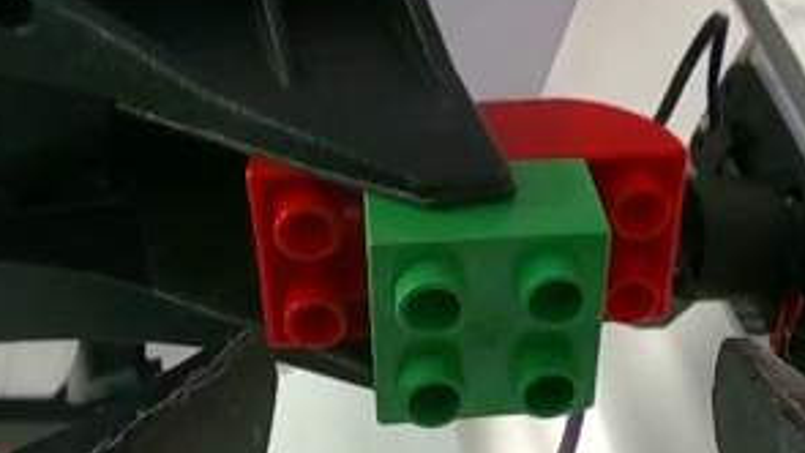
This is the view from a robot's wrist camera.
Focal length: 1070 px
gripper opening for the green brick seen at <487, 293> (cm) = 3.1
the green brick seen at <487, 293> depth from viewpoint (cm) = 14.1
